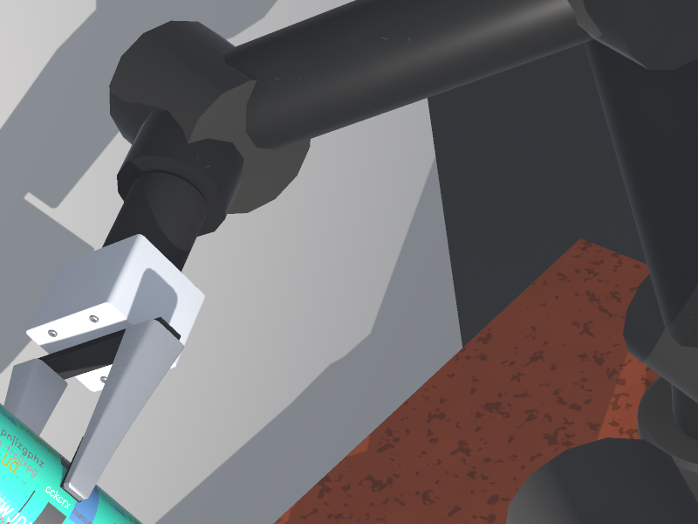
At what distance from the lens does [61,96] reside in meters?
1.151

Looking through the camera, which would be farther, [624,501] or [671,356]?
[671,356]

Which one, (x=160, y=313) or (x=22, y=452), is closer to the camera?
(x=22, y=452)

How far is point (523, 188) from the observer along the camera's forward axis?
8.842 feet

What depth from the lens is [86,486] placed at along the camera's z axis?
0.847 metres

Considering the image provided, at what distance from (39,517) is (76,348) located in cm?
12.4

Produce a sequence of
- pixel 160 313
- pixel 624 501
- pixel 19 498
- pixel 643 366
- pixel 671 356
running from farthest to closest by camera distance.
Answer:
pixel 643 366, pixel 671 356, pixel 160 313, pixel 19 498, pixel 624 501

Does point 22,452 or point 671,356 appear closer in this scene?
point 22,452

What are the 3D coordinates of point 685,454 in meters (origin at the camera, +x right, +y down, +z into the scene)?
(0.228, 0.131, 1.165)

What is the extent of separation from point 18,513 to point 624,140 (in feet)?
1.331

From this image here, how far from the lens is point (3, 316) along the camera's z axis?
117.9cm

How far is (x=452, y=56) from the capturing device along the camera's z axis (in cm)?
94.8

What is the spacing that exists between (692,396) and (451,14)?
34.1 centimetres

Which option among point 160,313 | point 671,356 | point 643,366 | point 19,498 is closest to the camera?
point 19,498

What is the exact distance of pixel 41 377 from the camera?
941mm

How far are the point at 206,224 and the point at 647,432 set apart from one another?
366 millimetres

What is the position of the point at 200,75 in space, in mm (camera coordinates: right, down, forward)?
(-87, -109, 1004)

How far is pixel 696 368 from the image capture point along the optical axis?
1.111 metres

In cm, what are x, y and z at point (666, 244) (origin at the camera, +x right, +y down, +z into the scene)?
(19.3, -1.1, 104.4)

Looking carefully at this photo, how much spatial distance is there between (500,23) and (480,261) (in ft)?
5.412

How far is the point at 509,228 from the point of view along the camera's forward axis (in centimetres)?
262.3

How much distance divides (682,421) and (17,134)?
1.604 feet

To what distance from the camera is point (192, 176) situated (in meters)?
0.986
